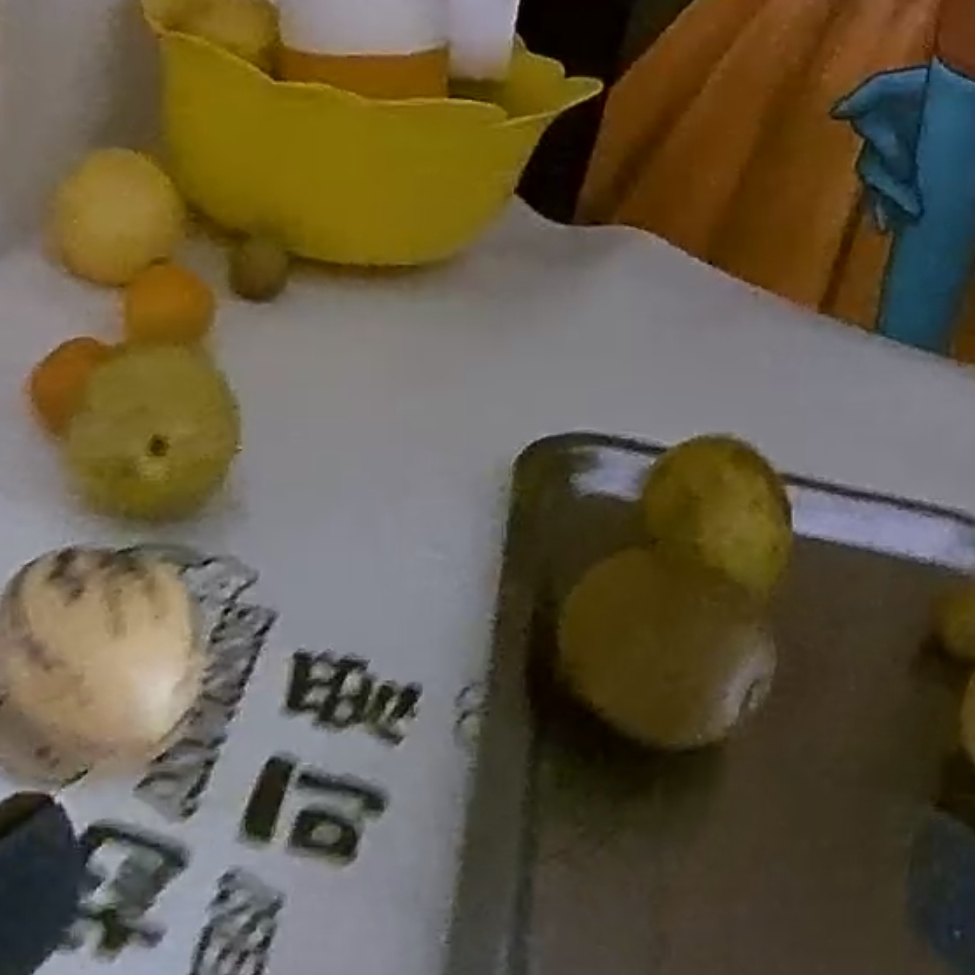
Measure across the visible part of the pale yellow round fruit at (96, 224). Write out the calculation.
Real size ~ 5.7 cm
Edge pixels: (53, 250), (171, 181)
Size in the image = sqrt((171 - 53)**2 + (250 - 181)**2) = 137 px
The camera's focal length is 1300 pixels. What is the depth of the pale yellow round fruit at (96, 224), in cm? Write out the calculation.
Distance = focal length * real size / size in the image = 1300 * 5.7 / 137 = 54.1 cm
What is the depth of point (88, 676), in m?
0.28
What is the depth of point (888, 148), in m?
0.89
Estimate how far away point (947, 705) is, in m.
0.41
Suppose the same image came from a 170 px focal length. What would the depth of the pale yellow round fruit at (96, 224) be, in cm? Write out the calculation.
Distance = focal length * real size / size in the image = 170 * 5.7 / 137 = 7.1 cm
